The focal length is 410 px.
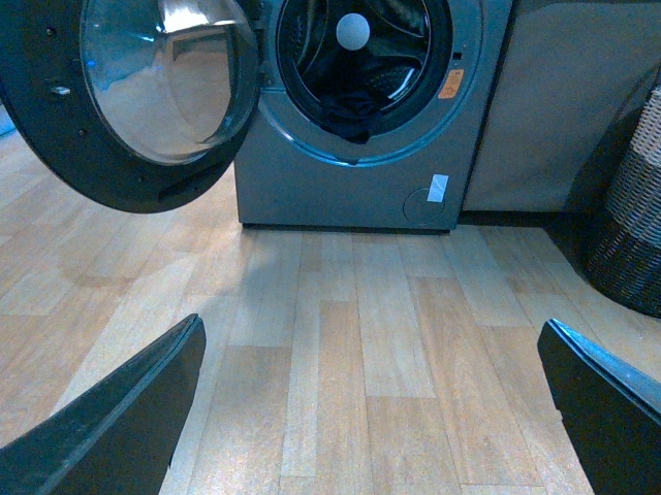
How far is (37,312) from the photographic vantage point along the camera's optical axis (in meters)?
0.859

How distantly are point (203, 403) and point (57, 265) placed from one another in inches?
22.63

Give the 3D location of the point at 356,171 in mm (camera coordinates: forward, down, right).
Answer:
(1064, -211, 69)

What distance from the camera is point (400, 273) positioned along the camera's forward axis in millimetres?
1038

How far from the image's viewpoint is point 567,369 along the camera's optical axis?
89 mm

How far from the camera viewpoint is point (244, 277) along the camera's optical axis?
98.9cm

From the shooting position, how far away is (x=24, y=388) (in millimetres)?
704

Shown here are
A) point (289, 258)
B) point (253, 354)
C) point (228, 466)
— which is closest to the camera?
point (228, 466)

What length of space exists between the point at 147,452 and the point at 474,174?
1136mm

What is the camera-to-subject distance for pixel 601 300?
101.2cm

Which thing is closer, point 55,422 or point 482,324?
point 55,422

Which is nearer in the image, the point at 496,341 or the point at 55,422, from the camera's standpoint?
the point at 55,422

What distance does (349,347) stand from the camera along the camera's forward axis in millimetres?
836

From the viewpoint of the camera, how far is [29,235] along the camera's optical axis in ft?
3.553

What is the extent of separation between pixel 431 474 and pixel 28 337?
787mm

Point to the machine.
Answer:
(342,187)

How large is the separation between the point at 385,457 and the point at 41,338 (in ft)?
2.260

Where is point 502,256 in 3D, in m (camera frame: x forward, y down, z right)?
(1.125, 0.008, 0.472)
